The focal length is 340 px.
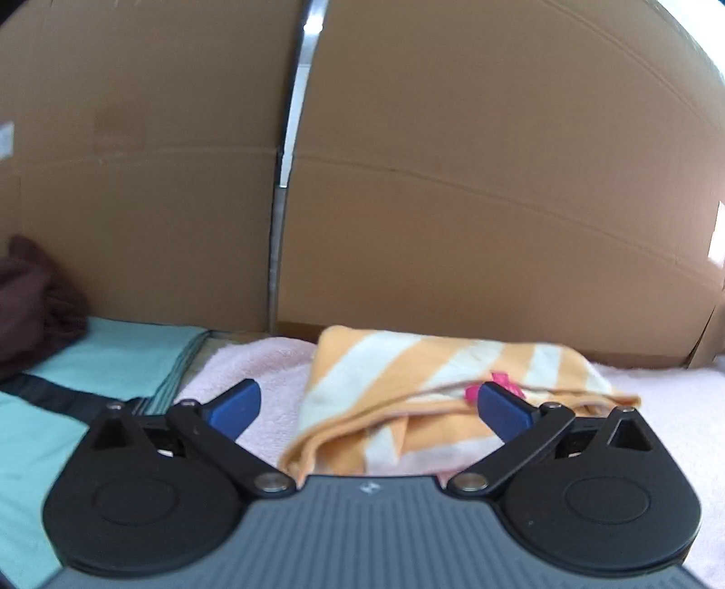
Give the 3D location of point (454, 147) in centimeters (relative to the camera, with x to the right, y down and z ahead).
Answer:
(6.4, -12.3, 24.3)

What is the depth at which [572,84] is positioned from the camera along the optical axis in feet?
0.731

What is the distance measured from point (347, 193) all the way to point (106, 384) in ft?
0.783

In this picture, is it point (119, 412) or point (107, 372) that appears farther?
point (107, 372)

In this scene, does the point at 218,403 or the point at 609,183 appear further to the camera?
the point at 609,183

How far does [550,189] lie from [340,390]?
0.816 ft

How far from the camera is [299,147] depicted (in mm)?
231

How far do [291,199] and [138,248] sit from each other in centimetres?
15.0

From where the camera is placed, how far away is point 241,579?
0.114 ft

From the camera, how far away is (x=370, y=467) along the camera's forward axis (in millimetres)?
145

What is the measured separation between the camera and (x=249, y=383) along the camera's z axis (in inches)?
5.19

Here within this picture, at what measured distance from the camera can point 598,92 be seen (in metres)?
0.227

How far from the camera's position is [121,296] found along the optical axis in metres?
0.267

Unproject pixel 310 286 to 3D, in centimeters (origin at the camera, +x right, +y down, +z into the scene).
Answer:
(-5.2, -1.4, 28.2)

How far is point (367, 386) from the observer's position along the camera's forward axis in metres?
0.175

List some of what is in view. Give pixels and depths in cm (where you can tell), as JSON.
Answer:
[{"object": "dark maroon garment", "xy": [32, 299]}, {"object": "orange-and-white striped garment", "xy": [435, 384], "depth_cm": 18.5}, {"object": "metal strip", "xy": [289, 149], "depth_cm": 23.7}, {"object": "teal cloth", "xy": [95, 363], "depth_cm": 21.0}]

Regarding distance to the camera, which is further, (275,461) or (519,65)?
(519,65)

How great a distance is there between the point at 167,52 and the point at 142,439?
0.915ft
